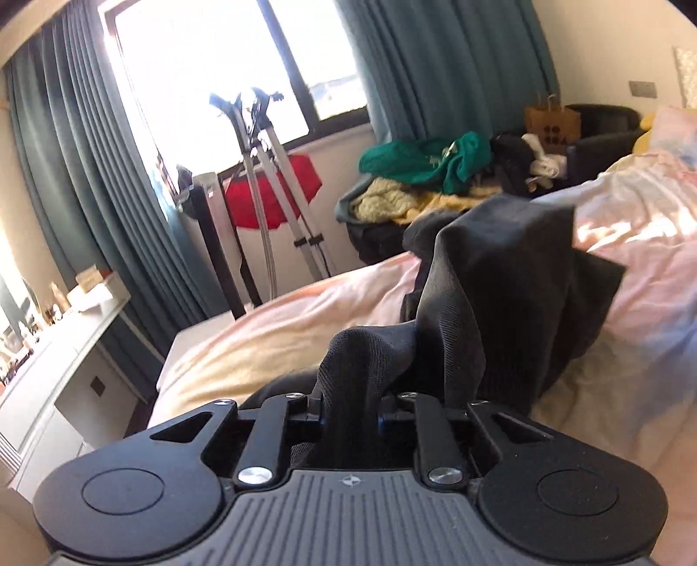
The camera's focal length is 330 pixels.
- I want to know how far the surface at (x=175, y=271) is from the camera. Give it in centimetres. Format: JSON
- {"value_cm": 150.7}
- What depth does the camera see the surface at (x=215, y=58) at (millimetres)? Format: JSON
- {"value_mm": 1230}
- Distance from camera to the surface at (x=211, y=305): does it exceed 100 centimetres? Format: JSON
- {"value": true}
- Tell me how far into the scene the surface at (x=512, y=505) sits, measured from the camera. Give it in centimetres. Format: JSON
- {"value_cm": 4.7}
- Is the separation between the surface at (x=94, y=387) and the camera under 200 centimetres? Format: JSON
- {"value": true}
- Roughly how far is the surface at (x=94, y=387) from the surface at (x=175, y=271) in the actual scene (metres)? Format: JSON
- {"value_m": 0.826}
